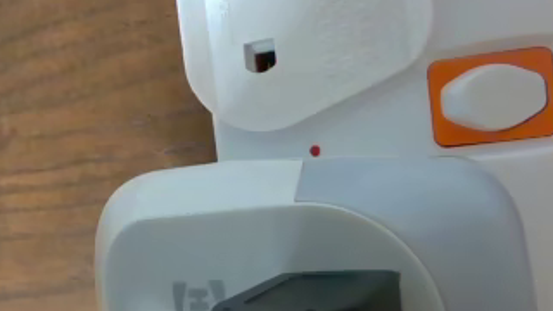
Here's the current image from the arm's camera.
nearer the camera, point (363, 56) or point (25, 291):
Point (363, 56).
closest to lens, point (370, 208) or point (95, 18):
Point (370, 208).
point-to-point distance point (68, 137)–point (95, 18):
0.035 metres.
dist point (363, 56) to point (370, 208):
0.038 metres.
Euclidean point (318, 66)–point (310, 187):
0.035 metres.
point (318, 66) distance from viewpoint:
0.107 metres.
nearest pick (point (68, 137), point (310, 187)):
Point (310, 187).
